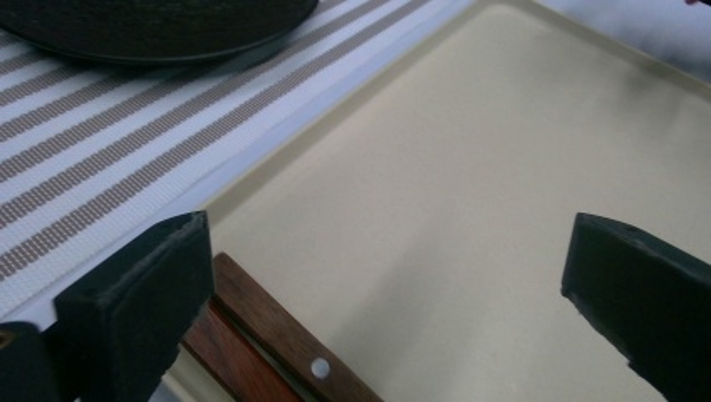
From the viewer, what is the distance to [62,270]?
0.14 meters

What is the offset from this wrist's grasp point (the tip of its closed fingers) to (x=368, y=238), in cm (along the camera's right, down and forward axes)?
(-0.4, 1.0, 5.9)

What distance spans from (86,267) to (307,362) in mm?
99

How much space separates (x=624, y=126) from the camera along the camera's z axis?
25.8 cm

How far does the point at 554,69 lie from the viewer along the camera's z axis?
0.28 m

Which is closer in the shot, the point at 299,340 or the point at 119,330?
the point at 119,330

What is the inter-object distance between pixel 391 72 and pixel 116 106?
0.16 meters

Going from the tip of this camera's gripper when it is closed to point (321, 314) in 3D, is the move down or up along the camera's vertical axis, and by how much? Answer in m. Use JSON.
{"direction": "down", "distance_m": 0.039}

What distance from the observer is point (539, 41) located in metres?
0.30

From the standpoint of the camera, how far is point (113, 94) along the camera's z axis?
20.0 cm

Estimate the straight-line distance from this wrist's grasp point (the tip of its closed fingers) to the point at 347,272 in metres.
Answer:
0.06

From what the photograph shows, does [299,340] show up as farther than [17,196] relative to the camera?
No

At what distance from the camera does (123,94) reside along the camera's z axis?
0.20 meters

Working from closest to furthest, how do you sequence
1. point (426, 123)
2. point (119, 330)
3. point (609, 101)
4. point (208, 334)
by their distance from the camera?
1. point (119, 330)
2. point (208, 334)
3. point (426, 123)
4. point (609, 101)

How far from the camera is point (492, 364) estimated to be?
0.15 metres

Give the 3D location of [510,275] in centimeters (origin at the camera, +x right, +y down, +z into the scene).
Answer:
(7.4, 3.6, 17.4)

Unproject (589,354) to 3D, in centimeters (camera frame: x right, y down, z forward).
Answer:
(10.3, 6.7, 15.9)

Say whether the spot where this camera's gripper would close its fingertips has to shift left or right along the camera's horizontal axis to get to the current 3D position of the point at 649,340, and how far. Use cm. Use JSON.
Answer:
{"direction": "right", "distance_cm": 4.5}

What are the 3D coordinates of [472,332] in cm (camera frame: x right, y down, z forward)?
(5.0, 5.6, 15.6)

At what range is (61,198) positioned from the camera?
6.36 inches

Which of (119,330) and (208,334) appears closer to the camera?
(119,330)

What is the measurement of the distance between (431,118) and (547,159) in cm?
7.6

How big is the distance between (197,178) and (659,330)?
17.8 cm

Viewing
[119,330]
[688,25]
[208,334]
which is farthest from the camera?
[688,25]

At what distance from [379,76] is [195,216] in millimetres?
175

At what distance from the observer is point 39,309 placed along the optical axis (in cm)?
13.6

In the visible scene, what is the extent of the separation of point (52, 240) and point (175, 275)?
0.12 metres
